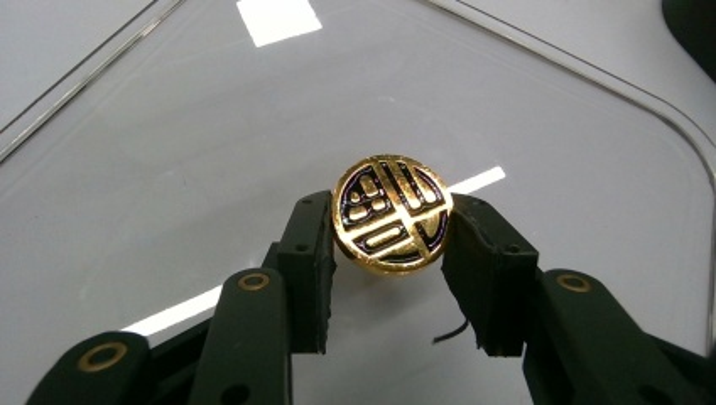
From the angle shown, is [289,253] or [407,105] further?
[407,105]

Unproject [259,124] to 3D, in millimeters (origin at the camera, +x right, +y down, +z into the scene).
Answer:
(-49, -39, 182)

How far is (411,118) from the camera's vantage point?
19.3 centimetres

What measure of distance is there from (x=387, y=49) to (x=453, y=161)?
75mm

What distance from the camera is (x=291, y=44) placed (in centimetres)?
20.0

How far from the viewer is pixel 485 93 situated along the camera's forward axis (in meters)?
0.20

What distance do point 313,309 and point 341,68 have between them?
0.16m

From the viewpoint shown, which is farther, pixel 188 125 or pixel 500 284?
pixel 188 125

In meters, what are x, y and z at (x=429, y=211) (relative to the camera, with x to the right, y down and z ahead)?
(0.019, 0.002, 0.097)

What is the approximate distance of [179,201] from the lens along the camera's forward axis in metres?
0.16

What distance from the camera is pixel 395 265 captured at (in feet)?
0.30

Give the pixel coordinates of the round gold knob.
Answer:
[390, 211]

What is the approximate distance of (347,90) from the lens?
0.638 feet

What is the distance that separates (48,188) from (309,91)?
0.12 metres

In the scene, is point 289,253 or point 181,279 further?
point 181,279

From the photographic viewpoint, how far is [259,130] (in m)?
0.18

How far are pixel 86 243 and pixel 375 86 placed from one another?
0.15 metres

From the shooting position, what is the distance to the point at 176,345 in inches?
2.56
